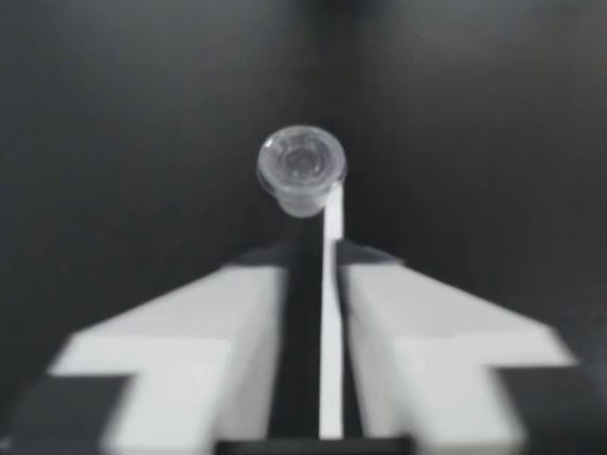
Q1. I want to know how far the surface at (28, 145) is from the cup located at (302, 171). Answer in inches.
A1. 6.5 inches.

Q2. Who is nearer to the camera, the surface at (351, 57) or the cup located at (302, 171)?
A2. The cup located at (302, 171).

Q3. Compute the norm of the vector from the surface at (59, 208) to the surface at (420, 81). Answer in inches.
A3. 8.7 inches.

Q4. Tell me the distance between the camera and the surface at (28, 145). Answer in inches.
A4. 13.4 inches.

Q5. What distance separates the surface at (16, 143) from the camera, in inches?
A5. 13.5 inches.

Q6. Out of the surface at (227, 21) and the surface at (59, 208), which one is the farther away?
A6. The surface at (227, 21).

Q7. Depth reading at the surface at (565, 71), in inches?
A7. 14.8 inches.

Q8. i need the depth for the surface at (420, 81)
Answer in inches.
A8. 14.6 inches.

